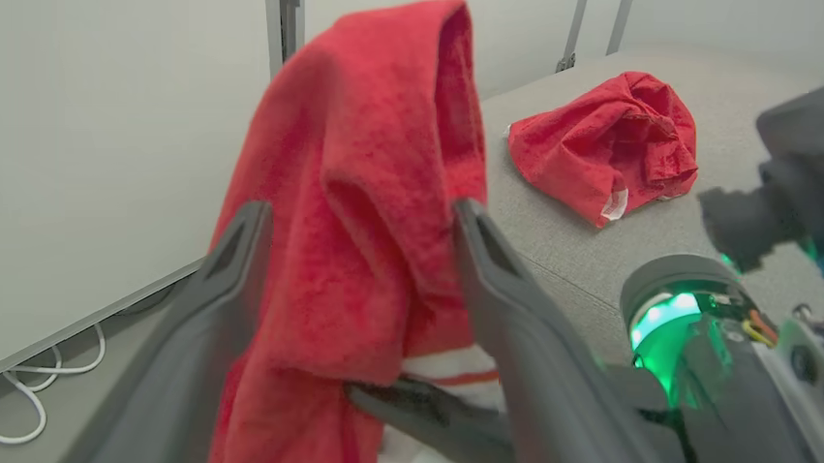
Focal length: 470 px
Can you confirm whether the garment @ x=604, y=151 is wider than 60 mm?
yes

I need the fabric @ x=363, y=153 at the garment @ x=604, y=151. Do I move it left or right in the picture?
right

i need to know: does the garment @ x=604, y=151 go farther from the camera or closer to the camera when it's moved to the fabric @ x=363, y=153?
closer

